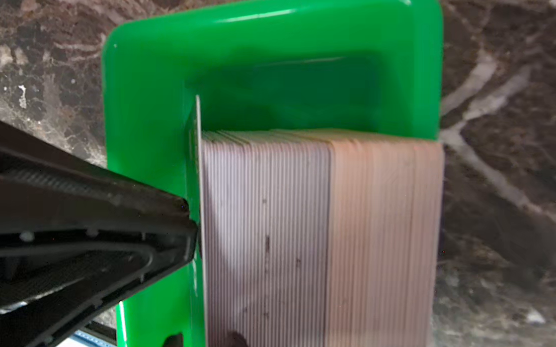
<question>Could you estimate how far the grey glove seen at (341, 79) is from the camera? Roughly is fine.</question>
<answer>not in the image</answer>
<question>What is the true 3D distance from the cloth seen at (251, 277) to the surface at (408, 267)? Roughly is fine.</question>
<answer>not visible</answer>
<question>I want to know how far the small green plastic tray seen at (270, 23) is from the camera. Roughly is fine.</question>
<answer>about 9 centimeters</answer>
